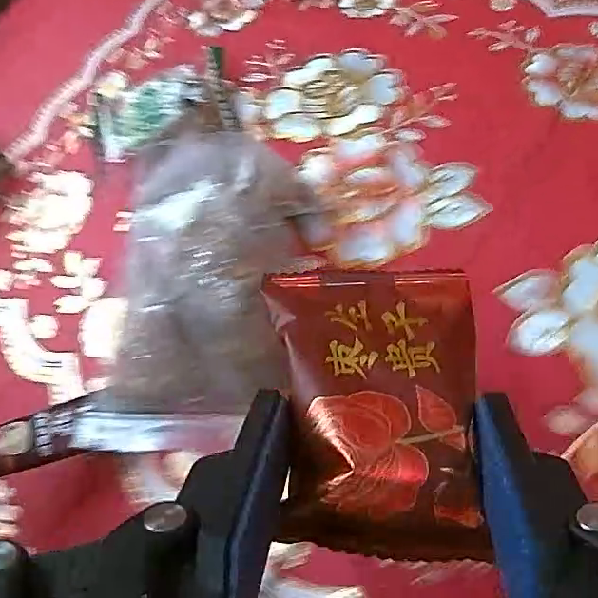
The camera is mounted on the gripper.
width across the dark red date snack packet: 3.4 centimeters
